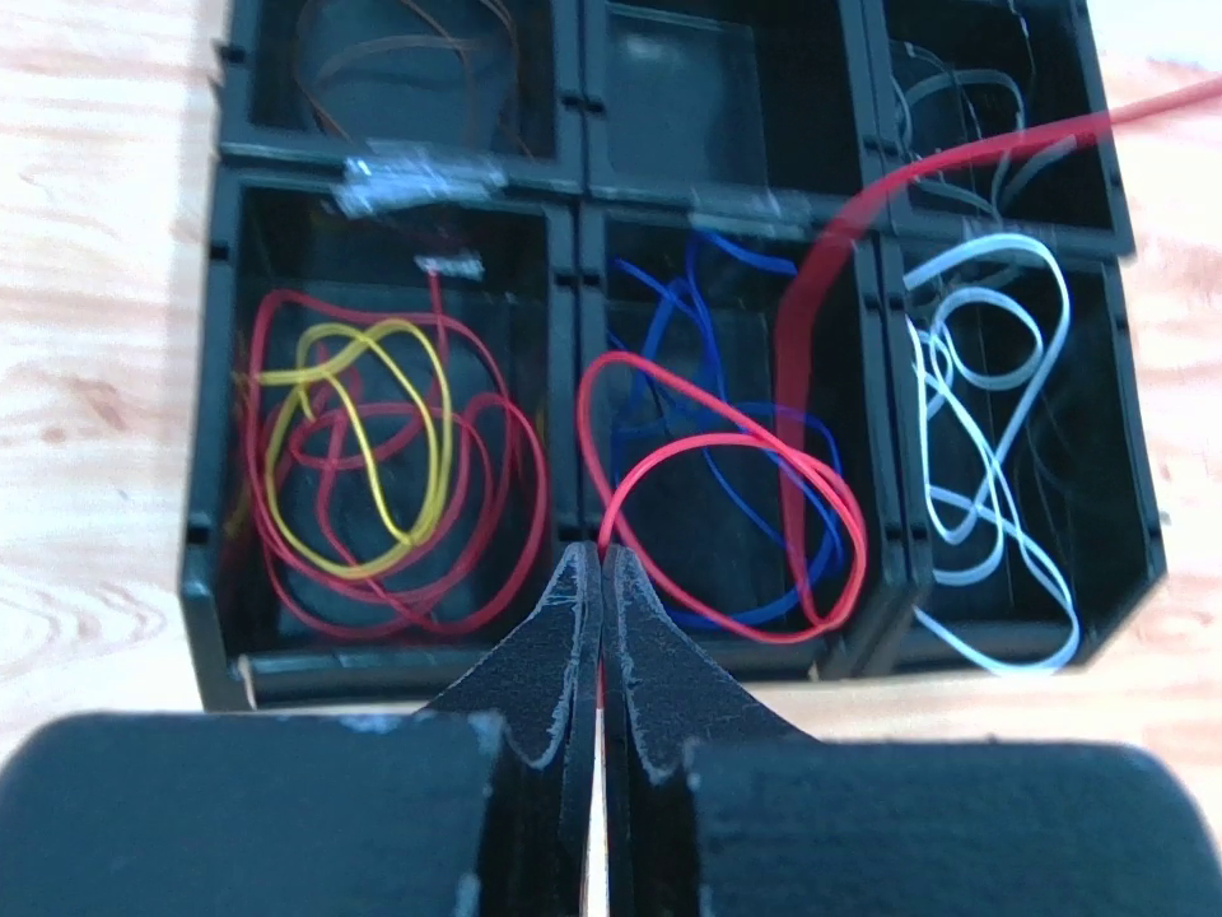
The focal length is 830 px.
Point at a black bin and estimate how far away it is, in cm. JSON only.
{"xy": [285, 246], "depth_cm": 30.3}
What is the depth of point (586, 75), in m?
0.298
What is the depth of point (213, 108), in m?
0.347
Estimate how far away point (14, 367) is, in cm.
30.9
